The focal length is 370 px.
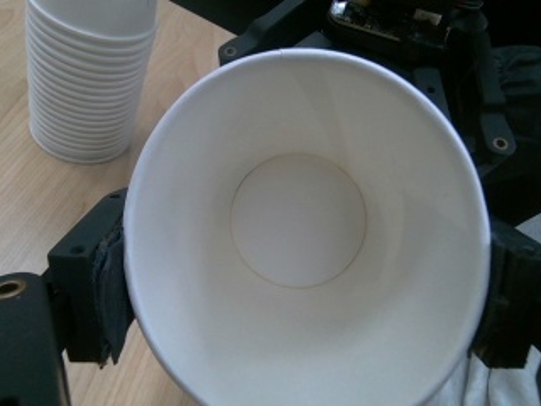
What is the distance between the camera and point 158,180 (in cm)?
8.1

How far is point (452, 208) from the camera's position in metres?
0.082

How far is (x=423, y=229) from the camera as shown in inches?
3.57

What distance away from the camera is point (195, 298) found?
0.298ft

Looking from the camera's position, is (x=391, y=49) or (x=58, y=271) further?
(x=391, y=49)

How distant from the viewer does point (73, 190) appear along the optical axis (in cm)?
24.0

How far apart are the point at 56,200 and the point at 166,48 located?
0.763 ft

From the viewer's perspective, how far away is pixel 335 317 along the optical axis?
0.333 feet

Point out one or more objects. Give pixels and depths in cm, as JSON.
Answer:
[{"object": "cup", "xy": [296, 210], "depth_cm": 13.0}]

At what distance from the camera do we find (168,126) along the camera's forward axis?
7.7 centimetres

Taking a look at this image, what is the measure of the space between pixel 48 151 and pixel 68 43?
0.090 meters

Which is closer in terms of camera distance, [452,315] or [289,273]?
[452,315]

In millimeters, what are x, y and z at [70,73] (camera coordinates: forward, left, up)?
(204, 117, 75)

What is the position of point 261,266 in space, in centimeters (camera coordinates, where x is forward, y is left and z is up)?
(13.4, 0.4, -2.3)

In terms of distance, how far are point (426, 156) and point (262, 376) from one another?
0.061 metres

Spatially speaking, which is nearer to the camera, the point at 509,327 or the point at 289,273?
the point at 509,327

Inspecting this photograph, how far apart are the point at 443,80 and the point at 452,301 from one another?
11.1 centimetres

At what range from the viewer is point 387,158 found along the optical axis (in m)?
0.096
